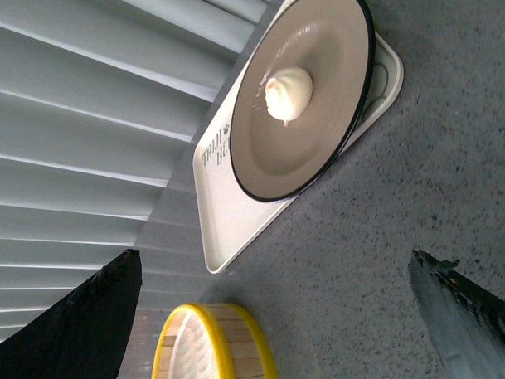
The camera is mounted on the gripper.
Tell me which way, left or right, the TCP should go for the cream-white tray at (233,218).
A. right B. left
B. left
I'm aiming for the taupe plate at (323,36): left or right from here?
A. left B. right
B. right
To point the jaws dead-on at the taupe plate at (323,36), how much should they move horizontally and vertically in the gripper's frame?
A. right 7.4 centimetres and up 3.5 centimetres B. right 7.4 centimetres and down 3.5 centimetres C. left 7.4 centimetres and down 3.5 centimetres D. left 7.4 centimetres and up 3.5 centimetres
A. right 7.4 centimetres and up 3.5 centimetres
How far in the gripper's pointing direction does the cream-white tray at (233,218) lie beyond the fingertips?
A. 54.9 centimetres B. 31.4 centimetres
B. 31.4 centimetres
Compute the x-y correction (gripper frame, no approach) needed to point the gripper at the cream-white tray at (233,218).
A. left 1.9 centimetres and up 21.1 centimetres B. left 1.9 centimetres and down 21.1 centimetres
B. left 1.9 centimetres and down 21.1 centimetres
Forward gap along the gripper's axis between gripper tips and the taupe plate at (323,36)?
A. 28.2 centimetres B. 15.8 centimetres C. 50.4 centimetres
A. 28.2 centimetres
